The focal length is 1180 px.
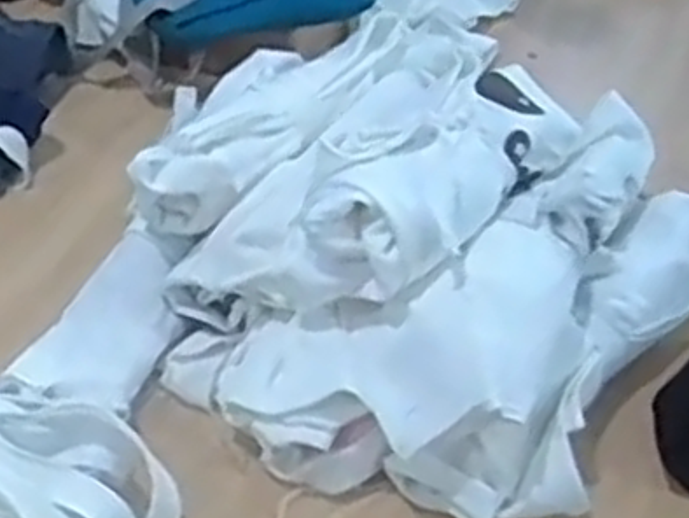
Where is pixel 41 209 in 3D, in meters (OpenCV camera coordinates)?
(-0.227, -0.038, 0.905)

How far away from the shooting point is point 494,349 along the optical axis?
25.44 inches

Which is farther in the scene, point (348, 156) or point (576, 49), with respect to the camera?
point (576, 49)

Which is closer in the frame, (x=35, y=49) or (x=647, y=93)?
(x=35, y=49)

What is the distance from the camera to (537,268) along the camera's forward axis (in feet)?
2.227

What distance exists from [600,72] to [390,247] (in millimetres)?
579

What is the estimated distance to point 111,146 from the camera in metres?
0.940

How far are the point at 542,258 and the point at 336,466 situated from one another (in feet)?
0.561

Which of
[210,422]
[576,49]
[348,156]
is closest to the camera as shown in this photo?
[348,156]

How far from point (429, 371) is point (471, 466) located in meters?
0.067

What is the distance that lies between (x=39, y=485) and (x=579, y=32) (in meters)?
0.735

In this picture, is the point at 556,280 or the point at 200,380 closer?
the point at 556,280

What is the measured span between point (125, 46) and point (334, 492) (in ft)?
1.489

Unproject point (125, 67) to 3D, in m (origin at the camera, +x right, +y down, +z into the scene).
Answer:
(-0.185, -0.162, 1.009)

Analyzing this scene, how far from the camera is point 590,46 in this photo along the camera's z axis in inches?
44.94

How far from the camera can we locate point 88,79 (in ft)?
3.347

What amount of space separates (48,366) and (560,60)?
62.4cm

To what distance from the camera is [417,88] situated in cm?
79.1

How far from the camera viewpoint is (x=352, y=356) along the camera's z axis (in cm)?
67.6

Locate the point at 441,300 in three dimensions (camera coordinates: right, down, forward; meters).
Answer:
(0.054, 0.023, 0.660)

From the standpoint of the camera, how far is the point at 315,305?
2.249 feet

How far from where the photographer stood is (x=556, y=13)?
1151 mm

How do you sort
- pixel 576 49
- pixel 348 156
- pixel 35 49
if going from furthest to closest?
pixel 576 49, pixel 35 49, pixel 348 156
